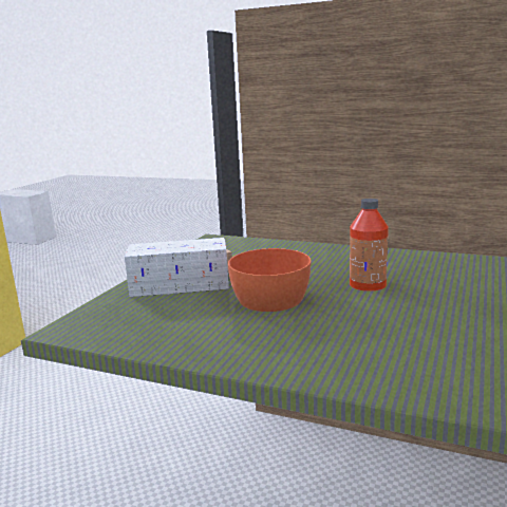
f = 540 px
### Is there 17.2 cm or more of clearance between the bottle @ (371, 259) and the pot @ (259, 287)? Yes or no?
no

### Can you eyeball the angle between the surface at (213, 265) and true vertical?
approximately 0 deg

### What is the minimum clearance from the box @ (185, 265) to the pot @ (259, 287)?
approximately 2.2 cm

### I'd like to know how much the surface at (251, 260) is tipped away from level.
approximately 84 deg

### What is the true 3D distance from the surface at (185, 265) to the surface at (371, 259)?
approximately 33.5 cm

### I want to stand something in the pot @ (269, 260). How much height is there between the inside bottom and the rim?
approximately 6.2 cm

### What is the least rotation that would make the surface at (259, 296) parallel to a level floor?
approximately 76 deg

